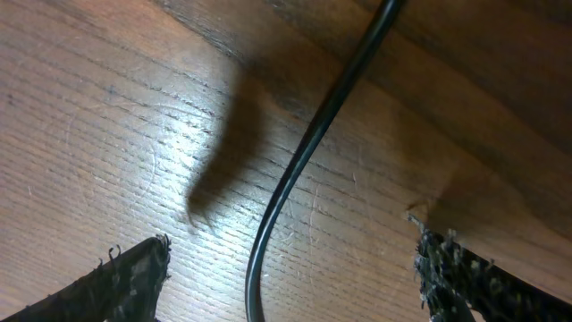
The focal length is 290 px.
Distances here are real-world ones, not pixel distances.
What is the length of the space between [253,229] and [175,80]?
0.058m

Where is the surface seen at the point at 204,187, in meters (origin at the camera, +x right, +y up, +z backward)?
(-0.028, -0.010, -0.103)

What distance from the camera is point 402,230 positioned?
0.100 metres

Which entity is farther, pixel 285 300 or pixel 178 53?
pixel 285 300

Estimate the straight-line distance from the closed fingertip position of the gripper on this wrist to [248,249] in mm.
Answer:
22

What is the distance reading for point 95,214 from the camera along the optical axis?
11.5cm

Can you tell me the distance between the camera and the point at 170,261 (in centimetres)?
12.0

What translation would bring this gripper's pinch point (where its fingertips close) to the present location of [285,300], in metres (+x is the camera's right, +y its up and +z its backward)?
(0.001, -0.025, -0.027)

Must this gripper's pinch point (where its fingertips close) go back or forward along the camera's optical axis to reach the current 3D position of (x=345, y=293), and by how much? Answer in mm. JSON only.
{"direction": "forward", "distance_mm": 21}

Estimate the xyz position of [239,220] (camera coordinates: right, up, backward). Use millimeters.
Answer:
(-16, -22, -107)

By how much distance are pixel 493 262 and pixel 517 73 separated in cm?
6.5

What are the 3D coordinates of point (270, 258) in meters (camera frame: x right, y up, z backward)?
(-0.005, -0.038, -0.113)

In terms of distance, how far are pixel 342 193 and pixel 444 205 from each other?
3.3 centimetres

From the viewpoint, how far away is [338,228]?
0.338ft

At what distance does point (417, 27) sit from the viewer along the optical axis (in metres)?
0.074

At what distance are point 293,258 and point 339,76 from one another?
0.069 meters

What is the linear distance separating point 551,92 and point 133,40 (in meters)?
0.117

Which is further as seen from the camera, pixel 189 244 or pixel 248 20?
pixel 189 244

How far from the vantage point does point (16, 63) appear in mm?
93

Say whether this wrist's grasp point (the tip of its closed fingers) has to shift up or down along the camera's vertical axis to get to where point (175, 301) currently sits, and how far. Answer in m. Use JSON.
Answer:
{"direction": "down", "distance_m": 0.030}

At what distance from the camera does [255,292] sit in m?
0.122

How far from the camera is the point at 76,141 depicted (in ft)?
0.335

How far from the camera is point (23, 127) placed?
0.337 feet

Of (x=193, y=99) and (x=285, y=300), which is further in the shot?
(x=285, y=300)

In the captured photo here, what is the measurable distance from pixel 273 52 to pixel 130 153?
2.41 inches
